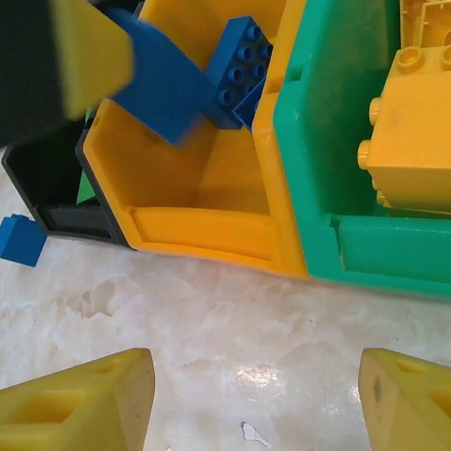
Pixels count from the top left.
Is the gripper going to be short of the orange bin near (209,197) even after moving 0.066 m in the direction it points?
Yes
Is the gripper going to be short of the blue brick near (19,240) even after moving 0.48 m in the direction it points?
No
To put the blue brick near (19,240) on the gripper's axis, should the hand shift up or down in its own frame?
down
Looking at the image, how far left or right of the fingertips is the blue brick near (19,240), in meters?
left by 0.216
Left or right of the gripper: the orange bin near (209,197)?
left
